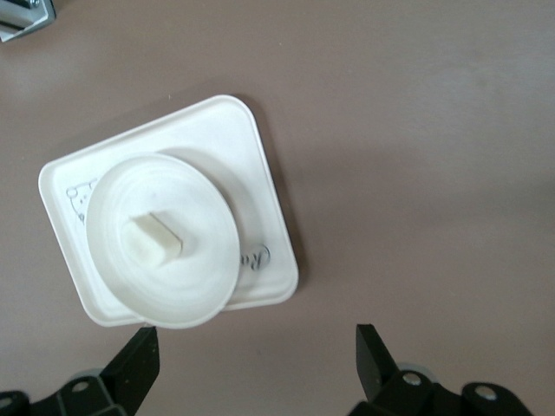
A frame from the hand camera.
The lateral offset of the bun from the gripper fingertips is 0.12 m left.
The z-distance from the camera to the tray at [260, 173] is 0.35 m.
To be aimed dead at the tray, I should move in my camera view up.
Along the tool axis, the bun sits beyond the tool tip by 0.20 m.
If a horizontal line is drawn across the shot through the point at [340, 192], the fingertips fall below it.
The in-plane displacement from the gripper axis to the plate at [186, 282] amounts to 0.10 m left and 0.06 m down.
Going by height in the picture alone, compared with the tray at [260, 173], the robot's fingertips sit lower.
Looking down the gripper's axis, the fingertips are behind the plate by 0.23 m.
